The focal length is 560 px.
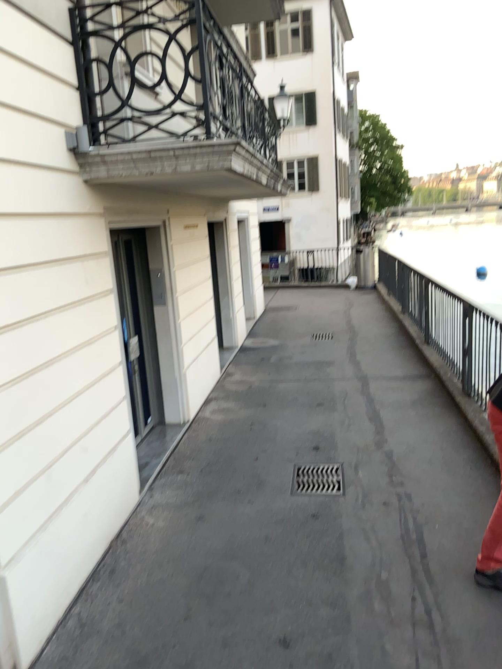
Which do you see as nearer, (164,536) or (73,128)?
(73,128)

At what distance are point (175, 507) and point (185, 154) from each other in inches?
101

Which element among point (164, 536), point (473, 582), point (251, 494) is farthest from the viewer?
point (251, 494)

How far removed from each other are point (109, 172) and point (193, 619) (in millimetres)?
2740

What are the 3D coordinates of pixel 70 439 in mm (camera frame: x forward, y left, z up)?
(3350, 1090, -640)

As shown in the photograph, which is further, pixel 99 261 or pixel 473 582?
pixel 99 261

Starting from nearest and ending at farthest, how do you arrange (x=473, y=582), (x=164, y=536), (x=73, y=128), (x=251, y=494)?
(x=473, y=582)
(x=73, y=128)
(x=164, y=536)
(x=251, y=494)

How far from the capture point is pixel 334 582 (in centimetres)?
325

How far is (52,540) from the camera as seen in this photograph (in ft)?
10.1

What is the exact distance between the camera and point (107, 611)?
3121mm

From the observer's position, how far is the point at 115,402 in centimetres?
408

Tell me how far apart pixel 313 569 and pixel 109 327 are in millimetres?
2154

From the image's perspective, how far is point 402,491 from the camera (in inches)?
167

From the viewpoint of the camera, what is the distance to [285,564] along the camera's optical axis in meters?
3.45

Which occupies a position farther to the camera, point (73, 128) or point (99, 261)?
point (99, 261)

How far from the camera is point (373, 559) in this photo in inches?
135

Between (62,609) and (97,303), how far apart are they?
1.90 metres

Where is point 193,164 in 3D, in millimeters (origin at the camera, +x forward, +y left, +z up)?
(3686, 387, 1111)

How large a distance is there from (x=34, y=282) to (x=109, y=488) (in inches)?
64.8

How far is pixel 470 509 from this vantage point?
3.94m

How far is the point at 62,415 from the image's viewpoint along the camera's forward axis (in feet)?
10.7

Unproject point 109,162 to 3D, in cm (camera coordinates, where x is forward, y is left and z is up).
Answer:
(359, 92, 110)

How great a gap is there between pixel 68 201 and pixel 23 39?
89cm
